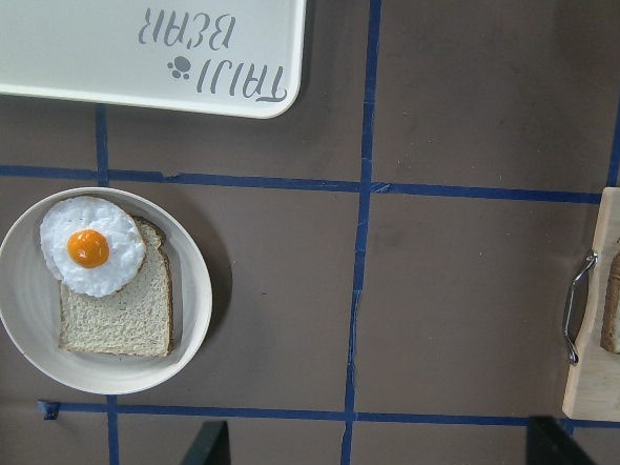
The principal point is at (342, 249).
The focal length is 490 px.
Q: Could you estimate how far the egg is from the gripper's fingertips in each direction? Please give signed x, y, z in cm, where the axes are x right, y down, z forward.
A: (-23.3, -6.4, 27.0)
